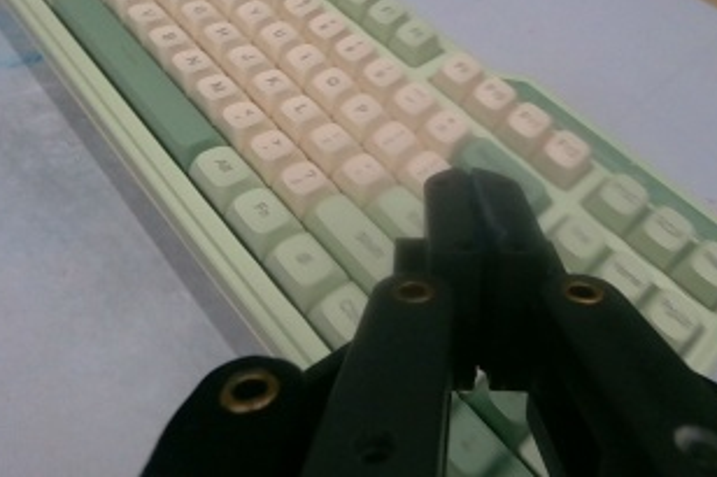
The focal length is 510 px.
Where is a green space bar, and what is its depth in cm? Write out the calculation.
Location: (187, 136)
Edge pixels: (116, 88), (150, 59)
Apparent span = sqrt((150 - 116)**2 + (88 - 59)**2) = 45 px
Real span ~ 1.7 cm
Depth = focal length * real span / apparent span = 510 * 1.7 / 45 = 19.3 cm
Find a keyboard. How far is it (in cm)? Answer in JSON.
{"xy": [282, 98], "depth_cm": 19.9}
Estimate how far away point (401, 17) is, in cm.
22.8
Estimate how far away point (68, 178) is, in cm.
19.5
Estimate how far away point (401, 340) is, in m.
0.06
